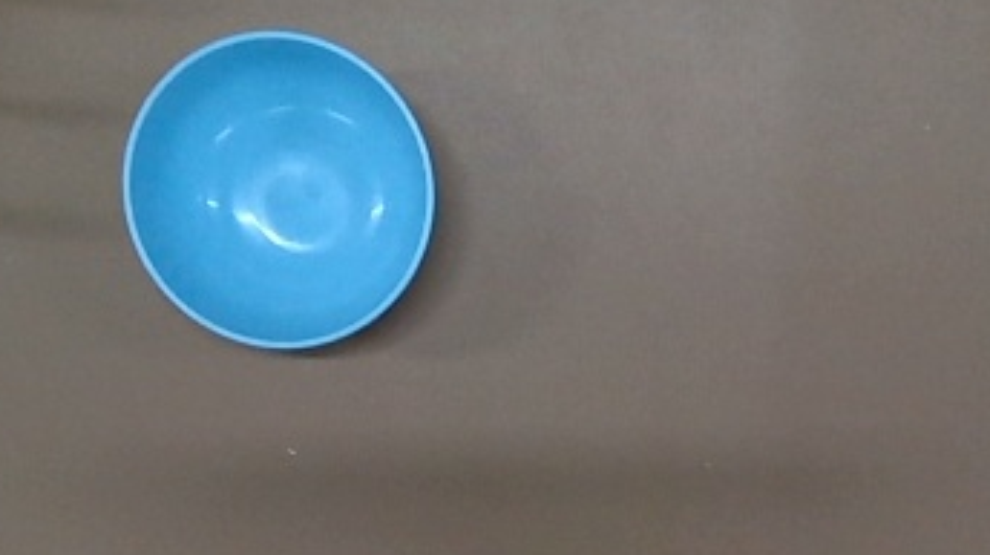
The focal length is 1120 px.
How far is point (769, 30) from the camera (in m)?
0.520
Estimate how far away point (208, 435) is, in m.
0.554
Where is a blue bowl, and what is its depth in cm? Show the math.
Location: (277, 182)
Endpoints: (279, 33), (279, 349)
Size in the image = 349 - 33 = 316 px
Real size: about 13.7 cm
Depth = focal length * real size / size in the image = 1120 * 13.7 / 316 = 48.6 cm
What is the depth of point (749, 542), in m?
0.565
